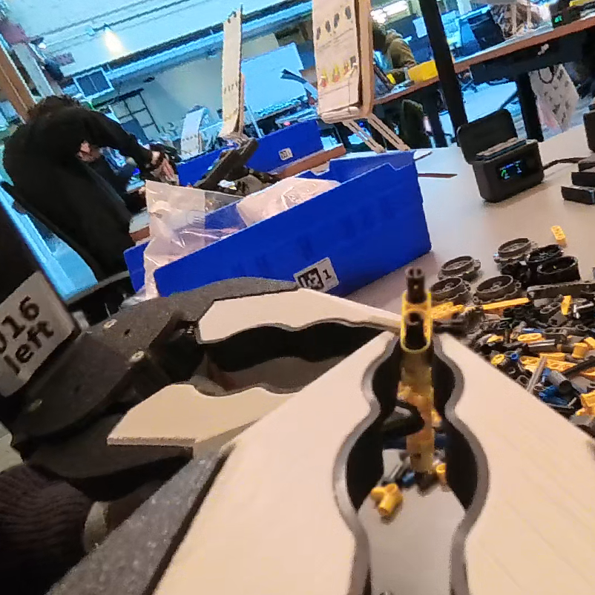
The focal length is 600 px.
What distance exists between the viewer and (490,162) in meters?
0.704

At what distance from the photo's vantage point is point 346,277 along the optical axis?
2.026ft

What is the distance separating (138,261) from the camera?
0.794 metres

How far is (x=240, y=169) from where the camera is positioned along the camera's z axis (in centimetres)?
147.2

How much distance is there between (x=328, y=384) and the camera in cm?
11.3

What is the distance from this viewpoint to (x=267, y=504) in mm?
85

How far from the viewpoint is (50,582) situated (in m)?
0.323
